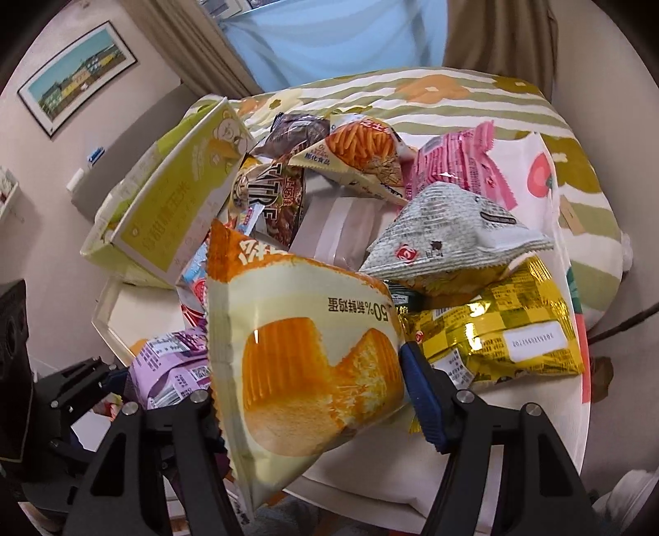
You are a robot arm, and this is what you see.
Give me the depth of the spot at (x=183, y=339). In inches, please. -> 5.8 inches
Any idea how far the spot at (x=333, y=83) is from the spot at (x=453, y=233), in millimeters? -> 1182 millimeters
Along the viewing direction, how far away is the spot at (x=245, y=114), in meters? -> 1.056 meters
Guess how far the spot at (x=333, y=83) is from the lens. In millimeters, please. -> 903 millimeters
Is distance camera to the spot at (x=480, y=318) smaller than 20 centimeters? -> yes
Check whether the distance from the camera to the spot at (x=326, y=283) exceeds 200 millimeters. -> no
